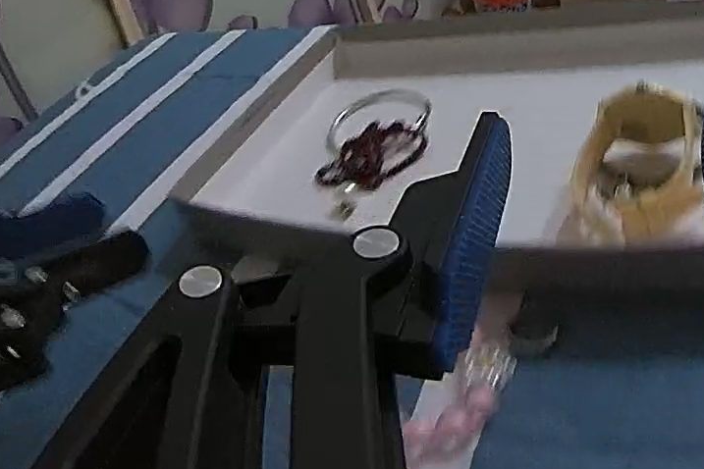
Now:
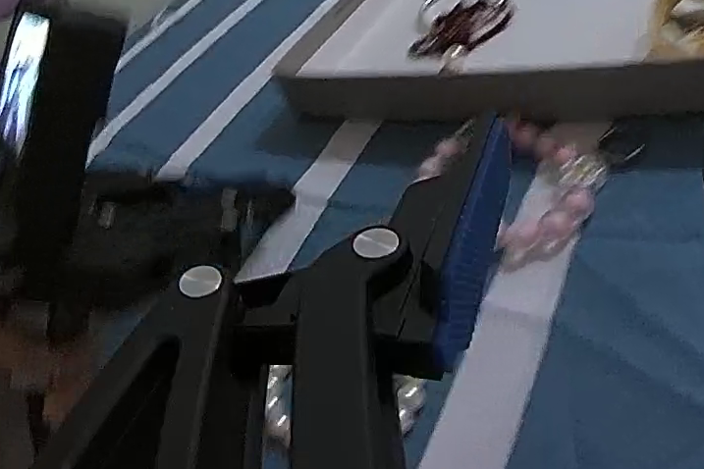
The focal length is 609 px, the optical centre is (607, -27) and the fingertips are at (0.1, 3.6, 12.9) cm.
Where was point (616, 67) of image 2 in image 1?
[526, 249]
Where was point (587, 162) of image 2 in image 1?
[494, 350]
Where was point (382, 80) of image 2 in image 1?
[278, 228]
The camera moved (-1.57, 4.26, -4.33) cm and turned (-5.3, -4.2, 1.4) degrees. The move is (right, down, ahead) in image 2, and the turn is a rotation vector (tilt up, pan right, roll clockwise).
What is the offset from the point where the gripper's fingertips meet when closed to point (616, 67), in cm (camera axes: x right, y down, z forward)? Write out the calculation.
In image 1: (526, 249)
Lens distortion: too large to triangulate
Depth ≈ 25.8 cm
Right of the camera = (x - centre x) · depth / focal length = (616 - 607) · 25.8 / 609 = 0.4 cm
Down from the camera = (y - centre y) · depth / focal length = (67 - (-27)) · 25.8 / 609 = 4.0 cm
Offset = (right, down, depth) - fingertips = (0.4, 4.0, 25.8) - (0.1, 3.6, 12.9) = (0.3, 0.4, 12.9) cm
Would closing now pinch that exact spot? no
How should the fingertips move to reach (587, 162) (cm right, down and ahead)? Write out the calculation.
In image 1: (494, 350)
Lens distortion: too large to triangulate
Depth ≈ 24.7 cm
Right of the camera ≈ -0.9 cm
Down from the camera ≈ 8.0 cm
Offset = (right, down, depth) - fingertips = (-0.9, 8.0, 24.7) - (0.1, 3.6, 12.9) = (-1.0, 4.4, 11.8) cm
Would closing now pinch that exact spot? no
